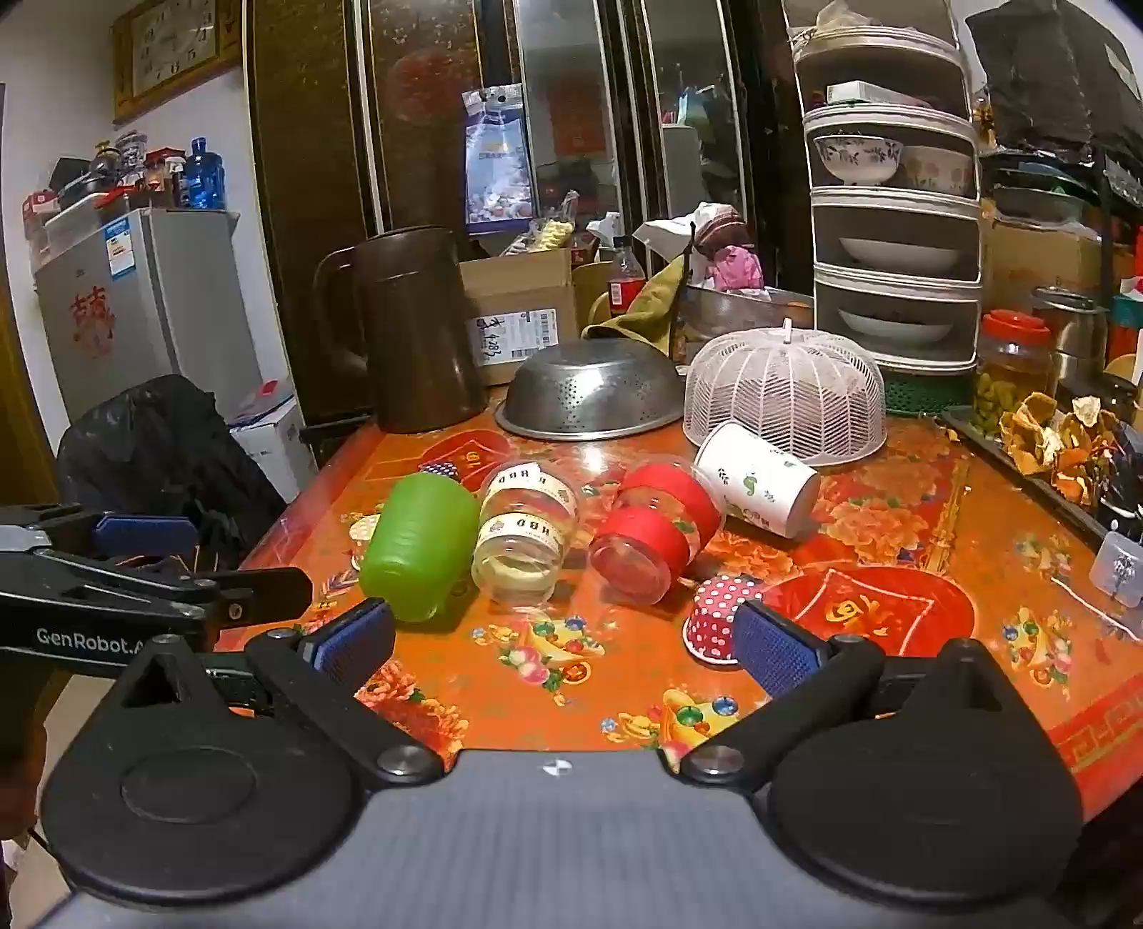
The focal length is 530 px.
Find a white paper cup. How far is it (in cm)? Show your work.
Position in the image: (768, 488)
Edges: (736, 517), (777, 447)
Apparent span = sqrt((777 - 736)^2 + (517 - 447)^2) = 81 px
True span: about 5.7 cm
Distance = focal length * true span / apparent span = 530 * 5.7 / 81 = 37.3 cm
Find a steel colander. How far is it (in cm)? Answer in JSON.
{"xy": [585, 388], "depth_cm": 59.0}
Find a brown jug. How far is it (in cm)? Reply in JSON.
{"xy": [411, 301], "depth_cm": 60.7}
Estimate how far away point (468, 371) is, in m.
0.680
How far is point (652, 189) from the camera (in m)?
1.126
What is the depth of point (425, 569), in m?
0.305
